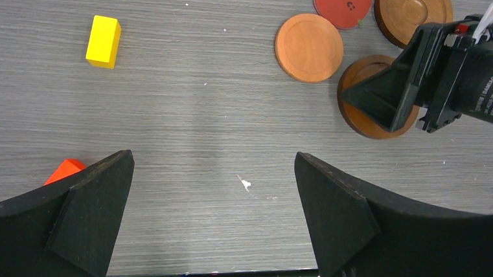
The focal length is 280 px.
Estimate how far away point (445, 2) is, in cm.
38.1
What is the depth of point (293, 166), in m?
0.34
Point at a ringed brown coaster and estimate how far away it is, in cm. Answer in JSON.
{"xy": [372, 65], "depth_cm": 35.8}
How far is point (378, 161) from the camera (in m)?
0.35
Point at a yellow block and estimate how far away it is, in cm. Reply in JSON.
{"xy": [106, 28], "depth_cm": 30.2}
